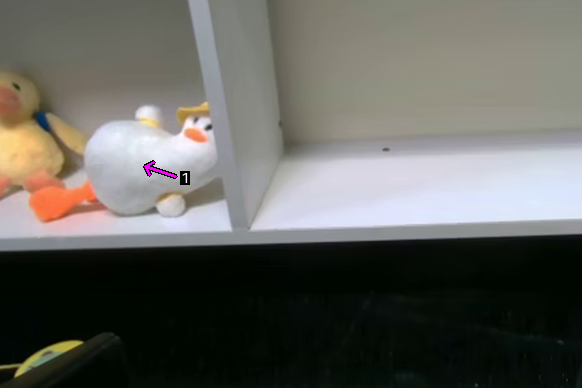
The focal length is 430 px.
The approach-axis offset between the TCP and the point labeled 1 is 232 mm.
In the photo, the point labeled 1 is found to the left of the gripper.
